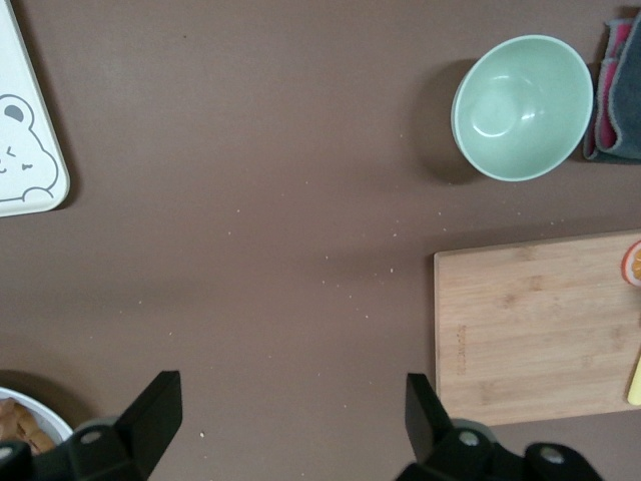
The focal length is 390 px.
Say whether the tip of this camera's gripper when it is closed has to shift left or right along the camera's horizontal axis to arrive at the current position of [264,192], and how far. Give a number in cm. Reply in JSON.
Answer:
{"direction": "left", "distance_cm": 4.9}

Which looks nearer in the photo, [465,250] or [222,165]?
[222,165]

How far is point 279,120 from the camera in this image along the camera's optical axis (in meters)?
0.379

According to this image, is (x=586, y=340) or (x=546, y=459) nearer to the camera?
(x=546, y=459)

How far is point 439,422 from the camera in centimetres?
11.5

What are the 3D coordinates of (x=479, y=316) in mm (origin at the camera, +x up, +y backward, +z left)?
(-83, -434, -175)

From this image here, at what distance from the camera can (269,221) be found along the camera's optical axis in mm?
410

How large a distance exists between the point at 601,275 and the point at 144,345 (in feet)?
1.716

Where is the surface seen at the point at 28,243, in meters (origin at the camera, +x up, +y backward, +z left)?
(-0.001, -0.412, 0.316)

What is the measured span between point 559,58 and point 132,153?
399 millimetres

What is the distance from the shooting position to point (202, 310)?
0.440 metres

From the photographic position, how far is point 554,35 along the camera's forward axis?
361mm

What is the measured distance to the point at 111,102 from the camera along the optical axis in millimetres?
371

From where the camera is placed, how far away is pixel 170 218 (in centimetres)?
40.7

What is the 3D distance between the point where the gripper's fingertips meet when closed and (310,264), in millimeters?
264

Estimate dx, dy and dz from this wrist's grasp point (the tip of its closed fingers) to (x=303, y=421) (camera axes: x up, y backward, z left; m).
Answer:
(-0.169, -0.328, 0.014)

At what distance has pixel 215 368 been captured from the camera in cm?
46.5

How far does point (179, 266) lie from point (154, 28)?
0.765 ft

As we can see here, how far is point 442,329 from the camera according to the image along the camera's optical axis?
439 mm

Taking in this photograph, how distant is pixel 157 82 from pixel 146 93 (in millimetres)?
15

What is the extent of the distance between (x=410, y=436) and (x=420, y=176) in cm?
30.1

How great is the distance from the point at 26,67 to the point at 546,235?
54.4 cm

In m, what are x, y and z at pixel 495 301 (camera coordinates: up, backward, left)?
(-0.066, -0.428, -0.191)

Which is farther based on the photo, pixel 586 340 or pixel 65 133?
pixel 586 340

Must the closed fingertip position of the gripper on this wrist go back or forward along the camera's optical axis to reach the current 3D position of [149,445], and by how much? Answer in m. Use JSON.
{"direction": "back", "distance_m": 0.042}

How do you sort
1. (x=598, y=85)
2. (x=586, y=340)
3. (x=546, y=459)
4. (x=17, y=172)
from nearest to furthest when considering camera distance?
(x=546, y=459)
(x=598, y=85)
(x=17, y=172)
(x=586, y=340)

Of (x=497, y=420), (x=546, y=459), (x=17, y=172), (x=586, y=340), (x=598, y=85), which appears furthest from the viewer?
(x=497, y=420)
